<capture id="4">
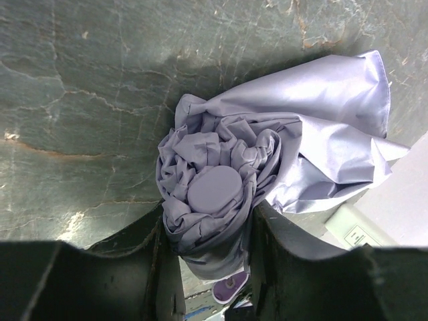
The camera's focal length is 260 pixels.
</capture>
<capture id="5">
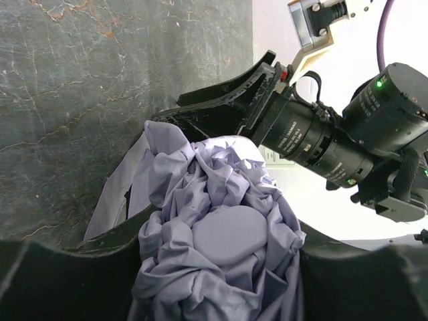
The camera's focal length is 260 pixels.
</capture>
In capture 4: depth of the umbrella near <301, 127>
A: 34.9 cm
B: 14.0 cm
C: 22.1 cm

B

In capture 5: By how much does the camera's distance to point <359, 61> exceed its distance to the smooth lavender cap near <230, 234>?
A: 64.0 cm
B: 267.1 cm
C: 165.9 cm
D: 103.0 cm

A

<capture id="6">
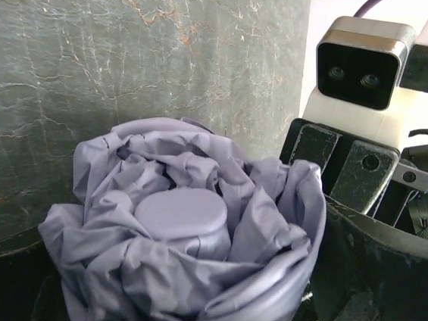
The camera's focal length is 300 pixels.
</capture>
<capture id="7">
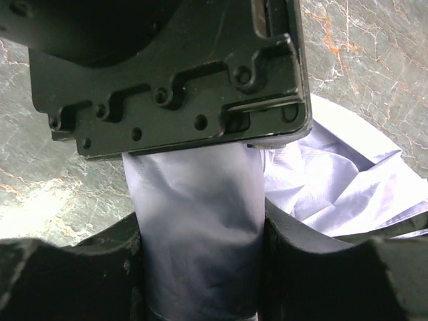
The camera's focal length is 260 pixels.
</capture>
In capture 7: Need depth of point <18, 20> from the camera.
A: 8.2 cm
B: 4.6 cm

B

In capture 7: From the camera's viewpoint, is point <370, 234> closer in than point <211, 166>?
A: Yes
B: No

B

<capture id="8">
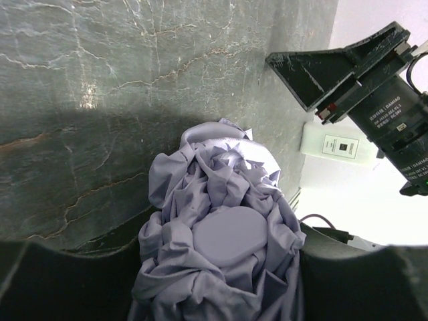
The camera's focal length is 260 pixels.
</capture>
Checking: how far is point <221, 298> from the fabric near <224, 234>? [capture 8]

1.9 cm.

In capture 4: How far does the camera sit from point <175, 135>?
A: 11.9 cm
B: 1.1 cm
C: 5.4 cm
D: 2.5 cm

A

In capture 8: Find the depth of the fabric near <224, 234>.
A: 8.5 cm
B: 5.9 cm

A

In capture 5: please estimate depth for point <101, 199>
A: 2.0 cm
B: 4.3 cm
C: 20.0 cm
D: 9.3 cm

C

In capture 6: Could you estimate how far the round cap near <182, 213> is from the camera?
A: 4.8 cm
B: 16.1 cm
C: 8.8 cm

C

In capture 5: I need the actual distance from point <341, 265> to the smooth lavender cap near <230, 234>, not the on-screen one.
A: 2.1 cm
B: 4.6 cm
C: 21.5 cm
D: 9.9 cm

B

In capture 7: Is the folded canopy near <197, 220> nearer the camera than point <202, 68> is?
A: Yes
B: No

B

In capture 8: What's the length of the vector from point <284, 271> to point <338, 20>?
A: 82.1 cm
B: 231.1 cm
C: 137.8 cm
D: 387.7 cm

A

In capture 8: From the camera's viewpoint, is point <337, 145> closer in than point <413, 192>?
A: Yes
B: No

B

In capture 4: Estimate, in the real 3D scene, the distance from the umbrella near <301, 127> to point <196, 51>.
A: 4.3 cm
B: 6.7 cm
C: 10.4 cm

B

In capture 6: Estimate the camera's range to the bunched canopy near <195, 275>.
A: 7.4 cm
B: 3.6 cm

A

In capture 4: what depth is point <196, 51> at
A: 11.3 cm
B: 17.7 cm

A

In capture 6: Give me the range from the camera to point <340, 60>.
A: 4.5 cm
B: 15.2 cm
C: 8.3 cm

B

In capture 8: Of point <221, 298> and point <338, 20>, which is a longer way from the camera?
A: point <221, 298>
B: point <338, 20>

B

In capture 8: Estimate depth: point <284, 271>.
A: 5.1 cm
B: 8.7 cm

B

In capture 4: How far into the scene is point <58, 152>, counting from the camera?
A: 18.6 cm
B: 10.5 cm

B

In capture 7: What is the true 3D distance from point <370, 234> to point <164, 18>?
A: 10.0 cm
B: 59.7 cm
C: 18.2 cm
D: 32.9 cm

C

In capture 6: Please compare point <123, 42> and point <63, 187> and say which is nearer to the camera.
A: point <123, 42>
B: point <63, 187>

B

